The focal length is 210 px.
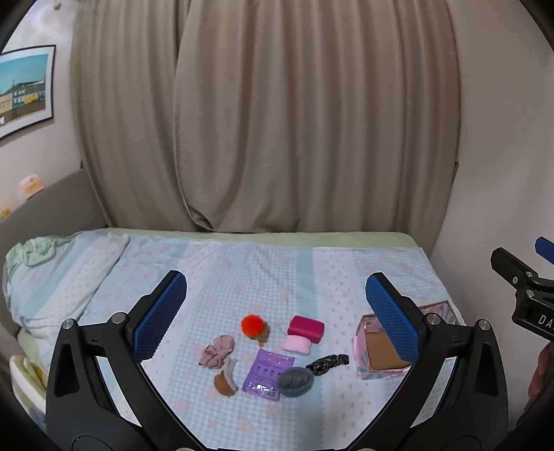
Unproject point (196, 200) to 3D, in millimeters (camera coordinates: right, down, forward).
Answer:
(-371, -75, 935)

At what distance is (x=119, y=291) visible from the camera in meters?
0.73

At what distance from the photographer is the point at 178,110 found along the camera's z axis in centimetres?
75.0

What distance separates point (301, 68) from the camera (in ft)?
2.28

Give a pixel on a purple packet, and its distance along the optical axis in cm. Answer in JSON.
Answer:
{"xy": [267, 373], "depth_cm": 49.2}

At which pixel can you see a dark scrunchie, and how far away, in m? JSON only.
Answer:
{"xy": [327, 363], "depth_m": 0.497}

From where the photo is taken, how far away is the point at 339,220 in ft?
3.35

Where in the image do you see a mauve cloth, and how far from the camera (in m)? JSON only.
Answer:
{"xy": [217, 350], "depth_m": 0.546}

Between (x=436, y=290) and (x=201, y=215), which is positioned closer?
(x=436, y=290)

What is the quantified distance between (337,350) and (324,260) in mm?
442

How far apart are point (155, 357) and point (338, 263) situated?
0.82 m

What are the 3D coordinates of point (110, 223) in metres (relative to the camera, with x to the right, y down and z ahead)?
(-1.093, 0.048, 1.099)

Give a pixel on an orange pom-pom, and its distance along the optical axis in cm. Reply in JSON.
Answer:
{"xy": [251, 326], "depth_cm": 57.3}

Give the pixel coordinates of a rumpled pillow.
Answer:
(37,253)

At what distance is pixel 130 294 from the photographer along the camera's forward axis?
0.73 m

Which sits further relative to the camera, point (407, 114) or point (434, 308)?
point (407, 114)

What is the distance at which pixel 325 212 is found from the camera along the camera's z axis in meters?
1.00

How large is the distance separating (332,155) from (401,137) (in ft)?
1.07

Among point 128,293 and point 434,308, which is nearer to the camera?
point 434,308

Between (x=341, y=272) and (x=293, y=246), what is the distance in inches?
11.13

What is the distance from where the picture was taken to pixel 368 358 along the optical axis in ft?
1.45

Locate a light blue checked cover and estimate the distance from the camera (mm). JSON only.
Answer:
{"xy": [242, 271], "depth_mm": 893}

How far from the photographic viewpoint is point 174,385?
42.2 cm
